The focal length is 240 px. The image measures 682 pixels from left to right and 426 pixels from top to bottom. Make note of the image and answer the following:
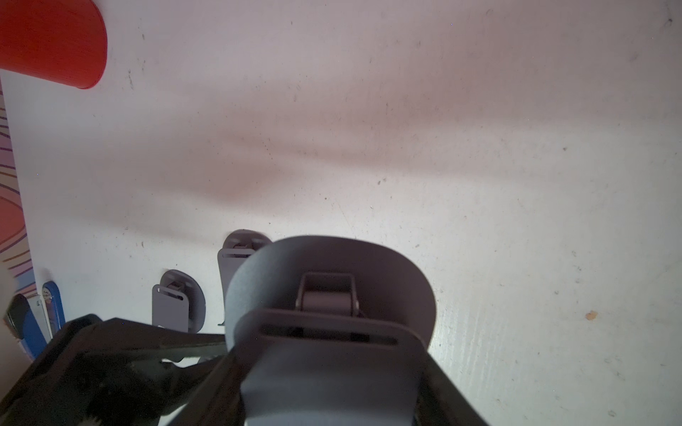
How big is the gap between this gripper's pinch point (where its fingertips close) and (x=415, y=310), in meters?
0.037

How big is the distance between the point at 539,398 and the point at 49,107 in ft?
2.300

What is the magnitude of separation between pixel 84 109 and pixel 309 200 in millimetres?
364

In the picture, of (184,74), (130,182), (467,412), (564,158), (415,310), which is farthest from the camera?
(130,182)

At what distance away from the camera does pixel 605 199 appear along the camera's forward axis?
17.3cm

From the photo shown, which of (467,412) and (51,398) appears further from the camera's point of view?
(51,398)

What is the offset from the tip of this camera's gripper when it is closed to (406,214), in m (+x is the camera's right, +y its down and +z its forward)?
(0.070, -0.049, 0.123)

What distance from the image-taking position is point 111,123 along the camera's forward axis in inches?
12.85

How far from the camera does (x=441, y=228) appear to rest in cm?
21.1

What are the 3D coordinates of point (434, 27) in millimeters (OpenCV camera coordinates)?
(85, -139, 192)

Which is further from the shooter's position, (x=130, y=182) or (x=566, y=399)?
(x=130, y=182)

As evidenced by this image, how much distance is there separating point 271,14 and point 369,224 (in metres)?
0.213

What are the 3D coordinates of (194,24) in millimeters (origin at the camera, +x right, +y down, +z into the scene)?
(-148, -193, 262)

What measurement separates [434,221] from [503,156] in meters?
0.070

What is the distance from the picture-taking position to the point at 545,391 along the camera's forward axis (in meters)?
0.203

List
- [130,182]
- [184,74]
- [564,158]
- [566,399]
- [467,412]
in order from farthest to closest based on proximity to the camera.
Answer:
1. [130,182]
2. [184,74]
3. [566,399]
4. [564,158]
5. [467,412]

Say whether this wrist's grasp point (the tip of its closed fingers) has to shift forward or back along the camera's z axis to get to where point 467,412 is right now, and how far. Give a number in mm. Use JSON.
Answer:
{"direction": "back", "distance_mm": 34}

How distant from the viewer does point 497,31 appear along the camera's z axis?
0.588ft

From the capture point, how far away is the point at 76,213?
38.4cm

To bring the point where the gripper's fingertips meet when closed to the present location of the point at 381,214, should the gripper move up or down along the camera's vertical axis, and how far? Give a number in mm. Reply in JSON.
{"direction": "up", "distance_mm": 49}

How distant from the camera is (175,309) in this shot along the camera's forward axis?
0.313 metres

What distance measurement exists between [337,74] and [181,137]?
0.665 feet

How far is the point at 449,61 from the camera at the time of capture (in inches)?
7.55

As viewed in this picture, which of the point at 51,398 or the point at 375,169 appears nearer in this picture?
the point at 51,398

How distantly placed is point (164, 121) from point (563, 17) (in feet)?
1.277

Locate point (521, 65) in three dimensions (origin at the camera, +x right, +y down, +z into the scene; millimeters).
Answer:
(143, -102, 178)

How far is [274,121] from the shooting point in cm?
24.8
